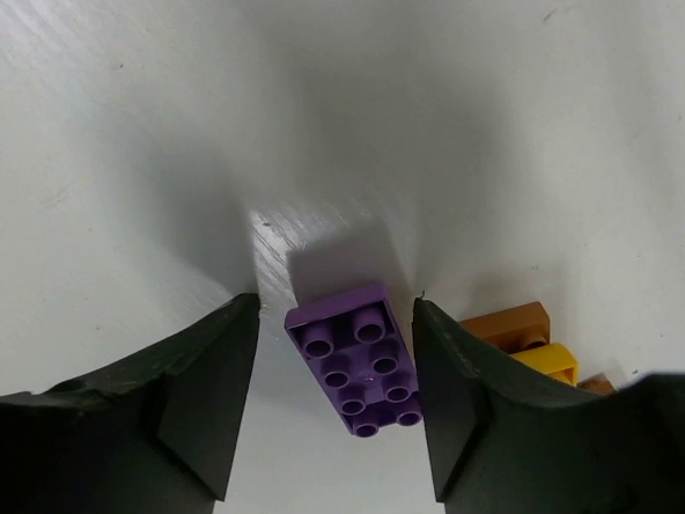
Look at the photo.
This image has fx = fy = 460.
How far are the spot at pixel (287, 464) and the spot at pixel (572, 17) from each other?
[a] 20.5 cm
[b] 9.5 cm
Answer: [a]
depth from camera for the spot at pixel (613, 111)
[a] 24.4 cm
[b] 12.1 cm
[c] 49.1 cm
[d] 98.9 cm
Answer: [b]
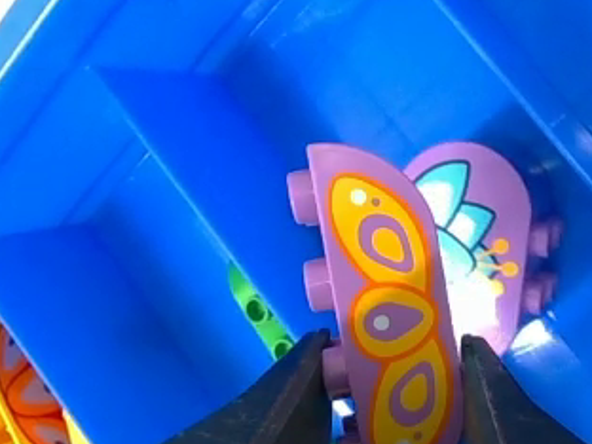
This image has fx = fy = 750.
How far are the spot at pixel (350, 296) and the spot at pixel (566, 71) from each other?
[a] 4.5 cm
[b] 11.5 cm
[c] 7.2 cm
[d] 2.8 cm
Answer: [b]
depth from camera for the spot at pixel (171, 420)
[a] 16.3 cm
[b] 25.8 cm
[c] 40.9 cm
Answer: [b]
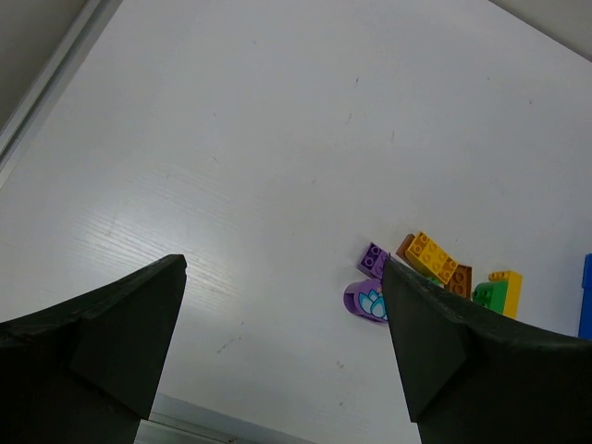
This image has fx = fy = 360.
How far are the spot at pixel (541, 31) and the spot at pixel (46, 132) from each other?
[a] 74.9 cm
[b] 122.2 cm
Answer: [a]
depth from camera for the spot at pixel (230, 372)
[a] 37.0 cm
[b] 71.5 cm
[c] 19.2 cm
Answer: [a]
